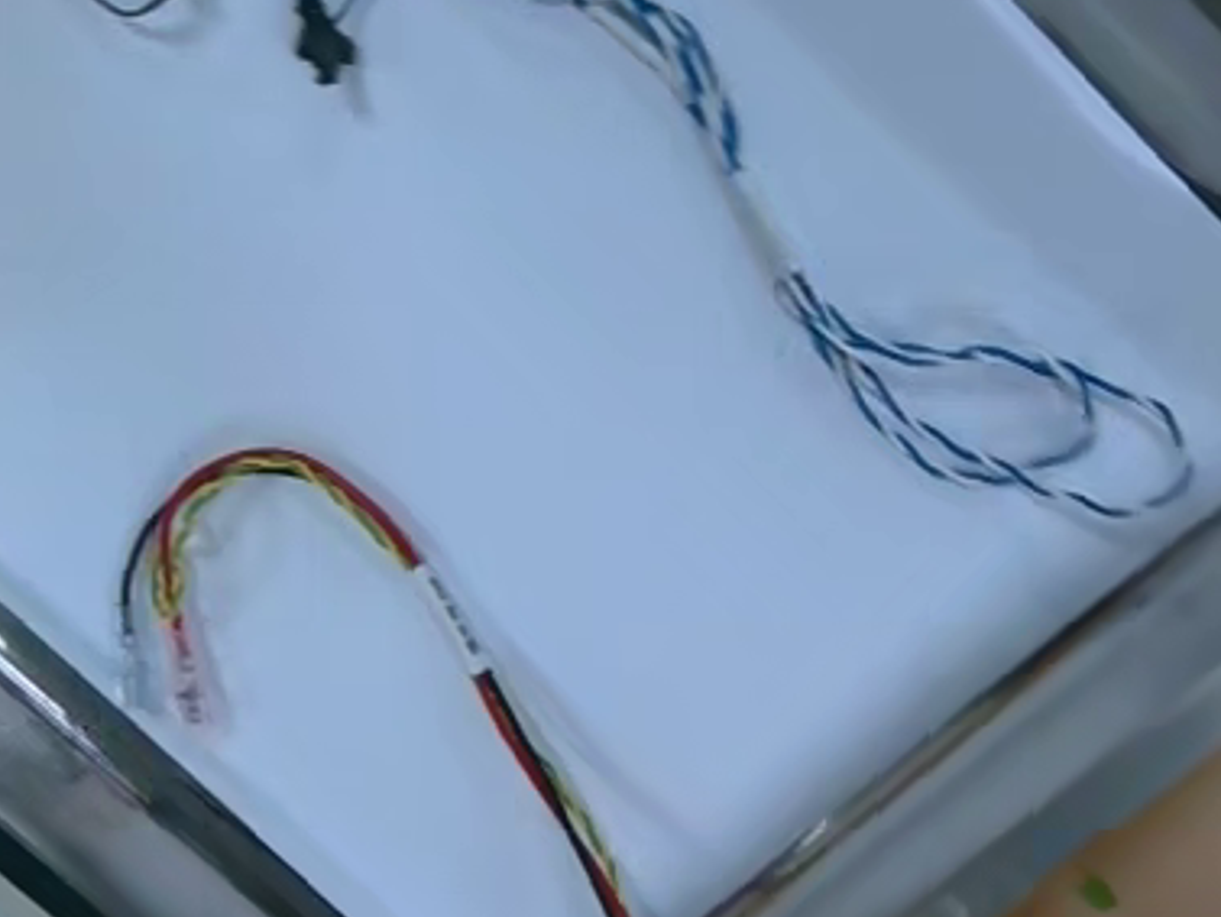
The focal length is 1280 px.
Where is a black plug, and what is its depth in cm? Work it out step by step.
Pixel: (322, 43)
Opposite edges: (294, 7), (341, 69)
Size in the image = √((341 - 294)² + (69 - 7)²) = 78 px
Real size ≈ 1.3 cm
Depth = focal length · real size / size in the image = 1280 · 1.3 / 78 = 21.3 cm
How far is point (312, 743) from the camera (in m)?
0.264
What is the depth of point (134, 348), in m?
0.243
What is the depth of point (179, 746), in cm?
26.9
